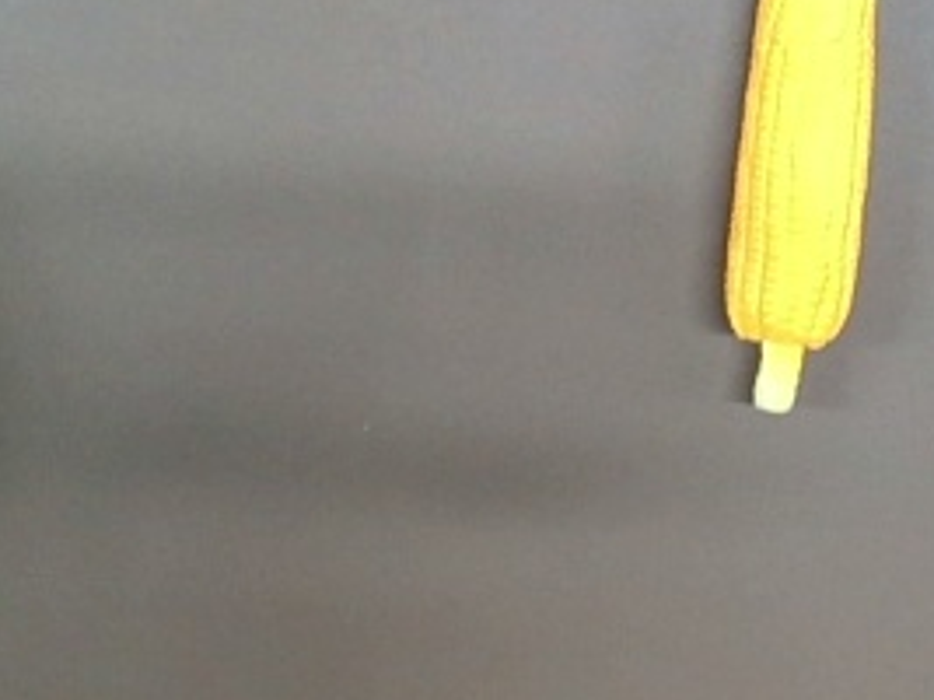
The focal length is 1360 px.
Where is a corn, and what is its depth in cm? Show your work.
Pixel: (802, 152)
Edges: (744, 119), (870, 132)
Span in the image = √((870 - 744)² + (132 - 119)²) = 127 px
Physical span ≈ 4.7 cm
Depth = focal length · physical span / span in the image = 1360 · 4.7 / 127 = 50.3 cm
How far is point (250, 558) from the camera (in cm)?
60.9
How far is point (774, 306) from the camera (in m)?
0.518
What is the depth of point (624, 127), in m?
0.535
